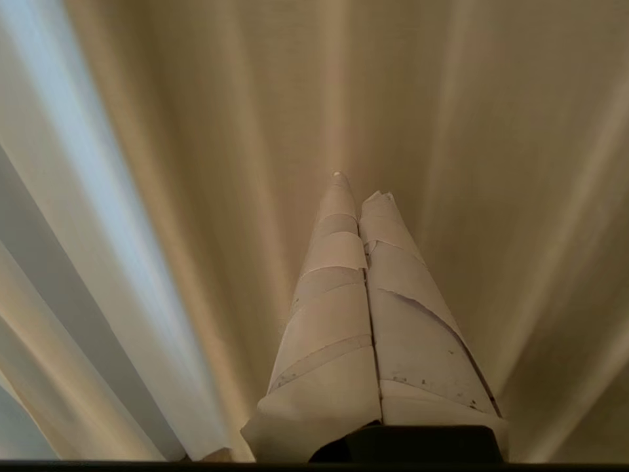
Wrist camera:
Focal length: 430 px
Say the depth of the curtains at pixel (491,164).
About 56.9 centimetres.

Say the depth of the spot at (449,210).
About 61.5 centimetres.

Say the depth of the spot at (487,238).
About 63.8 centimetres.

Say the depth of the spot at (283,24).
About 47.9 centimetres.

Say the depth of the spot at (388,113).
About 54.6 centimetres.

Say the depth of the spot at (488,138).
About 54.9 centimetres.

